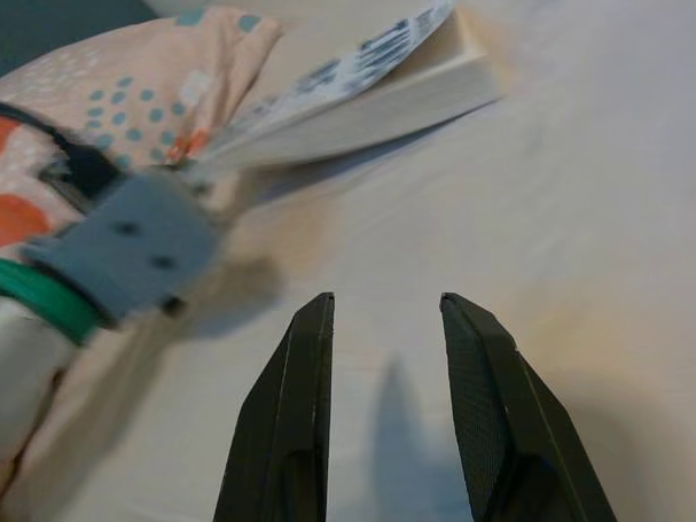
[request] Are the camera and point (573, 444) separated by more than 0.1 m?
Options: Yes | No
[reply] No
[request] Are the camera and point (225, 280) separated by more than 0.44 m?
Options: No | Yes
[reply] No
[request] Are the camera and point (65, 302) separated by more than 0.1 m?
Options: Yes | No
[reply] Yes
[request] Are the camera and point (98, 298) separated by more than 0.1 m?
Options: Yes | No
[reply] Yes
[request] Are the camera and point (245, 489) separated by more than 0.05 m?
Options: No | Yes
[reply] Yes
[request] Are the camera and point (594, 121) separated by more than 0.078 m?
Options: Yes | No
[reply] Yes
